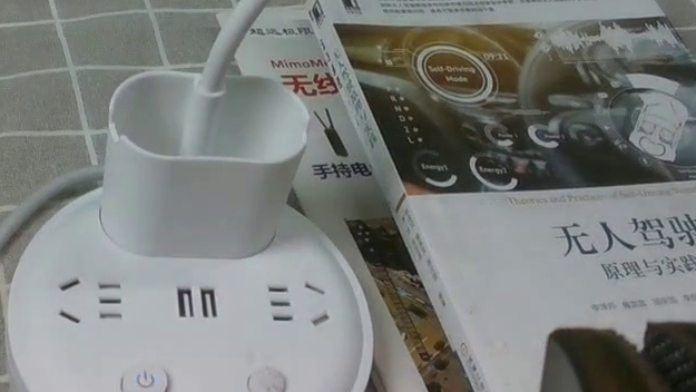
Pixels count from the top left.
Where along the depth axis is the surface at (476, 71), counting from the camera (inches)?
about 18.6 inches
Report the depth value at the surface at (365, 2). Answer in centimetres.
about 48.6 centimetres
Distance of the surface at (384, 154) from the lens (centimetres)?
about 42.4 centimetres
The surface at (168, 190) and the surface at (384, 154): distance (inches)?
about 4.5 inches
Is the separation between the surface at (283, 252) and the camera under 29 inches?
yes
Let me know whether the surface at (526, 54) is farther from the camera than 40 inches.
no
